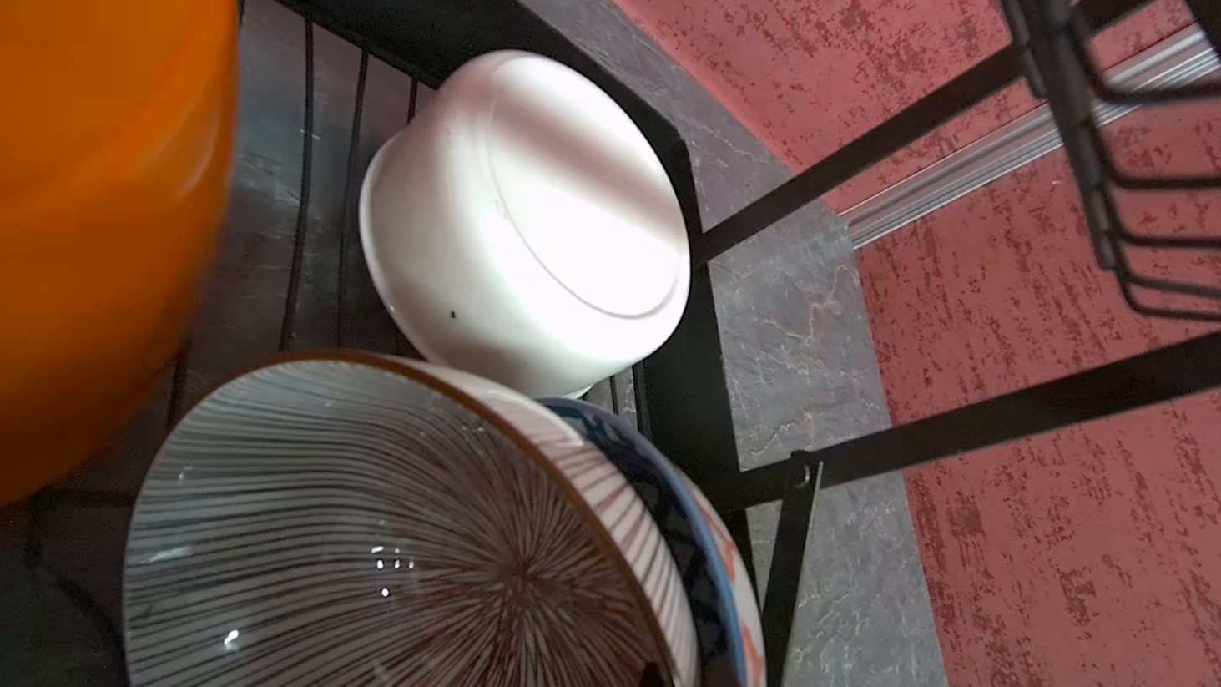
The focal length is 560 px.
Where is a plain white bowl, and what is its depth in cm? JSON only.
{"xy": [528, 224], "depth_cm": 15.7}
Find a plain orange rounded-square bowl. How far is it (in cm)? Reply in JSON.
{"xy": [34, 188], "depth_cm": 6.4}
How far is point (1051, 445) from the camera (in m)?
0.529
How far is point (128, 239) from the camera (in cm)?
7.8
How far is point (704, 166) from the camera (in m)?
0.418
